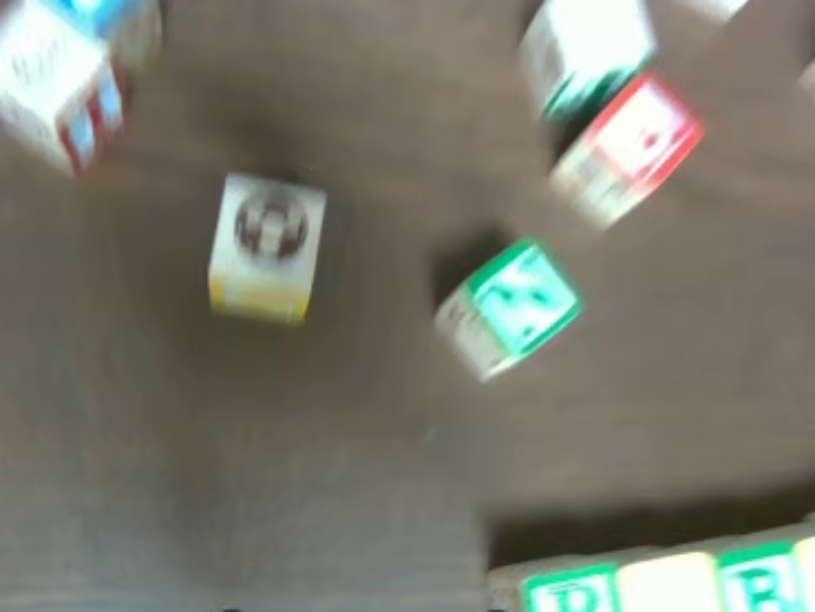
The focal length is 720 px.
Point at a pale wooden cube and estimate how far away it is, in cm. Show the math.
Position in the image: (270, 213)
Edge pixels: (214, 241), (316, 258)
Apparent size = sqrt((316 - 214)**2 + (258 - 241)**2) = 103 px
True size ~ 3.0 cm
Depth = focal length * true size / apparent size = 720 * 3.0 / 103 = 21.0 cm
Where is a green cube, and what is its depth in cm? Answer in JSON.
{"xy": [760, 584], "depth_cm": 21.7}
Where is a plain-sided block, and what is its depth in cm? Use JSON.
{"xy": [668, 584], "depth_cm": 21.3}
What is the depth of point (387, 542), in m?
0.232
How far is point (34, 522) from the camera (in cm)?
21.6
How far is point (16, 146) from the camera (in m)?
0.233
